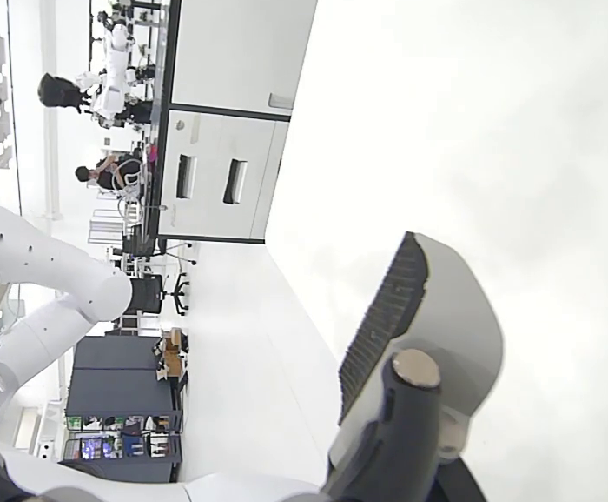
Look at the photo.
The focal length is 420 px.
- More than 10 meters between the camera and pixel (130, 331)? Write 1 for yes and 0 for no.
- 0
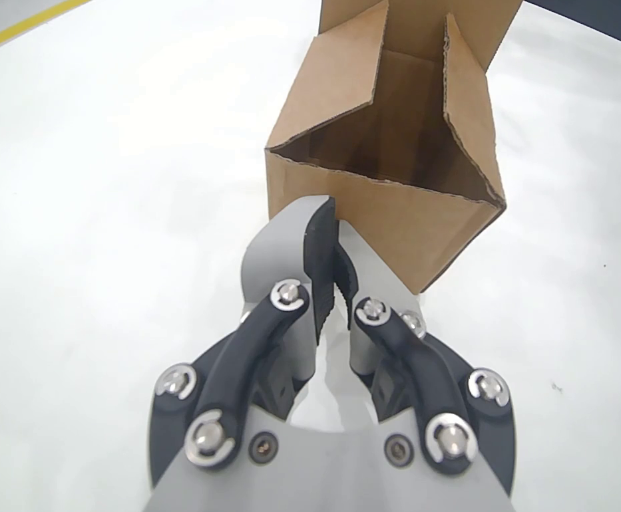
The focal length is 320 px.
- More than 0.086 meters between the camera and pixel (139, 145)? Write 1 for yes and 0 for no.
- 1
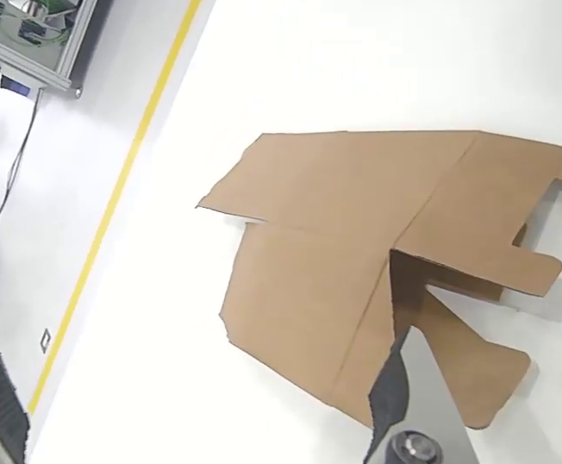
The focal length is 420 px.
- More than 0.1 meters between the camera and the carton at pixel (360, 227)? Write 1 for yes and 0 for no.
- 1
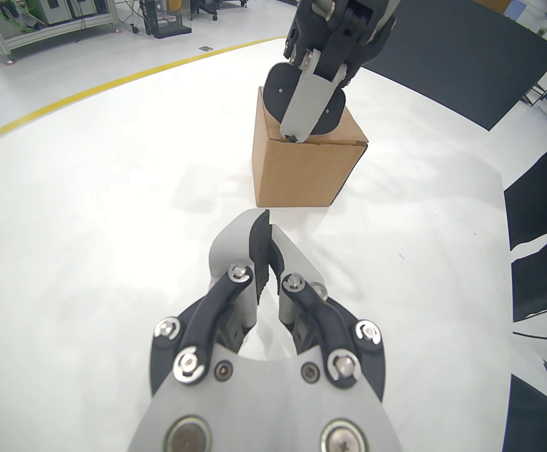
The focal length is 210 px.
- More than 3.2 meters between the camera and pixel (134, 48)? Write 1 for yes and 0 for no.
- 0
